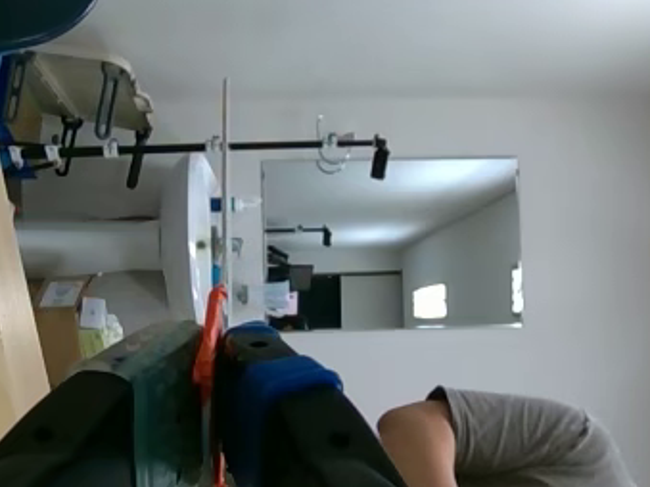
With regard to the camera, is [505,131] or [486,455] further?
[505,131]

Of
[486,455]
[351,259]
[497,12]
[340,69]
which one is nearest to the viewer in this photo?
[486,455]

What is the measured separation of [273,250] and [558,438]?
1801mm

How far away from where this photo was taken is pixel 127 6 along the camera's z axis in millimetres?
1841

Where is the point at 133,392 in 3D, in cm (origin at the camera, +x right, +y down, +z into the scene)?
(-2.5, 2.0, 9.7)

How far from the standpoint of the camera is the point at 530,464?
3.373 feet

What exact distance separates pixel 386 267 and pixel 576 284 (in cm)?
72.7

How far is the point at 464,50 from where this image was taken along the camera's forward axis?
7.102 feet

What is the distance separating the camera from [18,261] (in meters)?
0.522

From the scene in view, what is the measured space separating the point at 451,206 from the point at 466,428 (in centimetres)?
184.3

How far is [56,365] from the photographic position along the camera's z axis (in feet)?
6.628

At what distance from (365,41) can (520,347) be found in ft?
3.572

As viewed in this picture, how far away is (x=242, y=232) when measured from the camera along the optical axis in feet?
8.119

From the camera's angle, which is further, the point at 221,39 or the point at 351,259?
the point at 351,259

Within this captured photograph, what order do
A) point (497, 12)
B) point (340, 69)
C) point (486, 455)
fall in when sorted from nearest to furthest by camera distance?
point (486, 455) < point (497, 12) < point (340, 69)

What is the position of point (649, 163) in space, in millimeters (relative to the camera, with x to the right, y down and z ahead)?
(1046, -252, 2514)

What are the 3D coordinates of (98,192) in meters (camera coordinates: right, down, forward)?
(-0.724, -0.161, 2.393)

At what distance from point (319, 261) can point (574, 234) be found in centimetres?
90.3

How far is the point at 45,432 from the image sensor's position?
86mm

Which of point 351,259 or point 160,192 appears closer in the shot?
point 160,192

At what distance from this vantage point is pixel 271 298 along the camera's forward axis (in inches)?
97.23

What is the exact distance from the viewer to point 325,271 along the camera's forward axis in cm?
282.2

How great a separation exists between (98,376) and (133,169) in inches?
90.15
